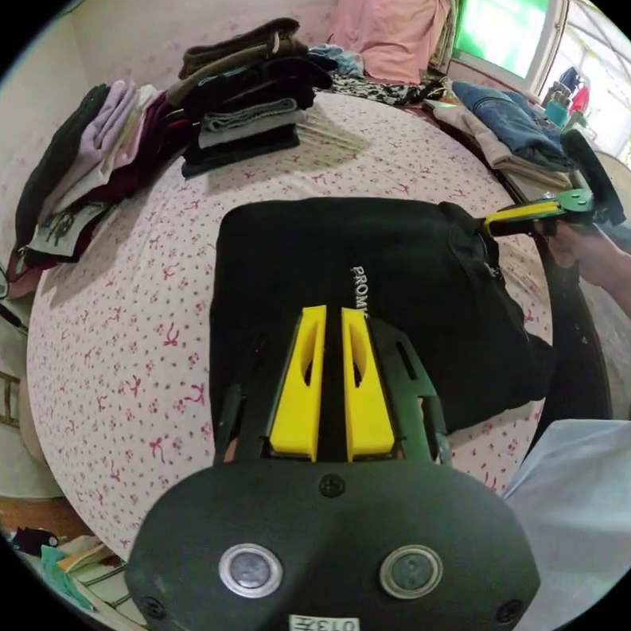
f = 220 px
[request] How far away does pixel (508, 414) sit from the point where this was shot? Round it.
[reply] 22 cm
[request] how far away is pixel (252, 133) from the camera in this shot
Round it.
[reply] 40 cm
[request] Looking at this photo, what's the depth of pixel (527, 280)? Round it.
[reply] 28 cm
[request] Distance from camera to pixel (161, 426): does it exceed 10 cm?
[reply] yep
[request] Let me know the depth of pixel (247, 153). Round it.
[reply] 43 cm
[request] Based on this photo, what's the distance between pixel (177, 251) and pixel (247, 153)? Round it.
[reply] 28 cm
